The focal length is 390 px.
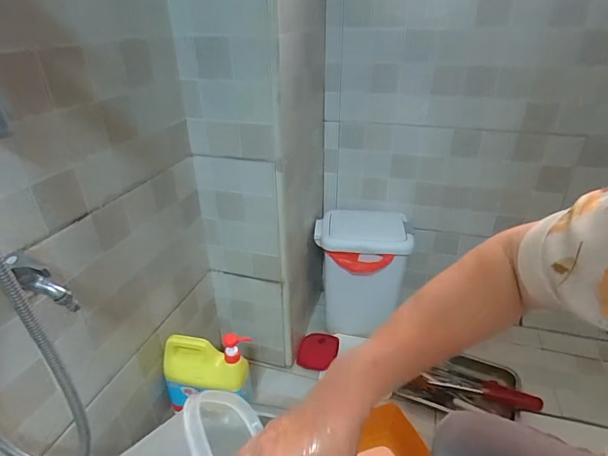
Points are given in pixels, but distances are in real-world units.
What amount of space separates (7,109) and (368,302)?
0.95 meters

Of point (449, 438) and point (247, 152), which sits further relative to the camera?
point (247, 152)

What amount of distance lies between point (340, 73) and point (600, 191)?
0.85 meters

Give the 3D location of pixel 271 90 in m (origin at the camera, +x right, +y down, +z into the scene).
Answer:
(-0.064, -0.277, 0.806)

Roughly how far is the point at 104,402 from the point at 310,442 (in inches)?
21.82

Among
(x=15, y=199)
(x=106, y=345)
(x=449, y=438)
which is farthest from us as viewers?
(x=106, y=345)

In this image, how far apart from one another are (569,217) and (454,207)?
82.5 centimetres

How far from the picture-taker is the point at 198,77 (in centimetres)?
79.3

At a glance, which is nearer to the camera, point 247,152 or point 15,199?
point 15,199

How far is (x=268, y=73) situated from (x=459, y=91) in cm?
49.5

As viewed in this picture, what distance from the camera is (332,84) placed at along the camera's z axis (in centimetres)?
109.0

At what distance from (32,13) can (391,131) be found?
814 millimetres

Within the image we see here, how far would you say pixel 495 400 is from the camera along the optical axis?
93.0 centimetres

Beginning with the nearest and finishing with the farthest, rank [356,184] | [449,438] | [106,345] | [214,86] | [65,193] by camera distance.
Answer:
[449,438] → [65,193] → [106,345] → [214,86] → [356,184]

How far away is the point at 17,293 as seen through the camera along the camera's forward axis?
1.281 ft

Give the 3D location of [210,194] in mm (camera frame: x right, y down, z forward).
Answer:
(-208, -74, 883)

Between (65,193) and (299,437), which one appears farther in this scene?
(65,193)

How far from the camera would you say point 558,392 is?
39.77 inches

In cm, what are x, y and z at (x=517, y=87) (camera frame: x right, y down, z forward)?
(52.1, -34.1, 97.3)

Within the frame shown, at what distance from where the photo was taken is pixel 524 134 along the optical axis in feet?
3.19

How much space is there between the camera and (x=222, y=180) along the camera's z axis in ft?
2.82

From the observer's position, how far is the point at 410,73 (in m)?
1.01

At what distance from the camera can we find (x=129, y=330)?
72.3 cm
